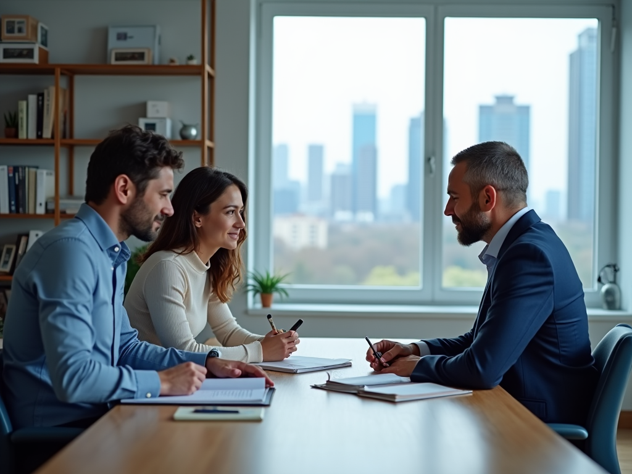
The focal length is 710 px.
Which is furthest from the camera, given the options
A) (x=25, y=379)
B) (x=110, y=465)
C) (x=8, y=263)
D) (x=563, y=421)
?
(x=8, y=263)

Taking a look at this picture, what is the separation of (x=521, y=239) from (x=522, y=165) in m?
0.32

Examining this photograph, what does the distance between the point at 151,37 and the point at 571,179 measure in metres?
2.63

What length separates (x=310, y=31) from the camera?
4.31m

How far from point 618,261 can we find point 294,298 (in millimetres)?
1957

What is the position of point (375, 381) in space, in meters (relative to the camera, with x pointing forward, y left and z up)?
(1.85, -0.16, -0.38)

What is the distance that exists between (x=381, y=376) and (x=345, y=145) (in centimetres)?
263

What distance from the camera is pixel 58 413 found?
64.9 inches

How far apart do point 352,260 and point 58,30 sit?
2210mm

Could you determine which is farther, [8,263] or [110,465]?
[8,263]

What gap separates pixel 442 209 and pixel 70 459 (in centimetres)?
335

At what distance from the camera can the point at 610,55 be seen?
166 inches

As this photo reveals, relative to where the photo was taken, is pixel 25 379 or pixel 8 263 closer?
pixel 25 379

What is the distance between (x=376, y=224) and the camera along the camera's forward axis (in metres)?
4.38

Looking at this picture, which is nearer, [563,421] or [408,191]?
[563,421]

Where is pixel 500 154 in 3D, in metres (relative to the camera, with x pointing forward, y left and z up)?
(2.21, -0.58, 0.26)

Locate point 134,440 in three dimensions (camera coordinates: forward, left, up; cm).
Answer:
(132, 34, -38)

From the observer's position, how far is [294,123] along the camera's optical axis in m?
4.37

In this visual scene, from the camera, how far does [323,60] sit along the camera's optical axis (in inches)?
171

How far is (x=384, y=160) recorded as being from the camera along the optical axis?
4.36 metres

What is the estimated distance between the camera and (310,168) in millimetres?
4387

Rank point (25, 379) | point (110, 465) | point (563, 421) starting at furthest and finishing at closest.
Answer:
point (563, 421) > point (25, 379) > point (110, 465)

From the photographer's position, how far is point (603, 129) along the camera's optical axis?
423 cm
